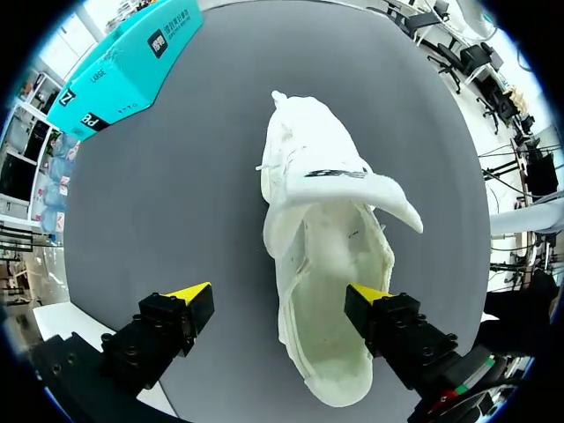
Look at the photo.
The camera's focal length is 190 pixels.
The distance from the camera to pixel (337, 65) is 24.1 cm.
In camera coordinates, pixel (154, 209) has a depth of 20.9 cm.
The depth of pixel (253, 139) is 21.9 cm.
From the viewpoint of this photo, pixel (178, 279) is 19.7 cm away.
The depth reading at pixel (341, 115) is 22.5 cm.
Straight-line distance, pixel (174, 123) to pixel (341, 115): 24.9 cm.
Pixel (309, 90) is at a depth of 23.1 cm.
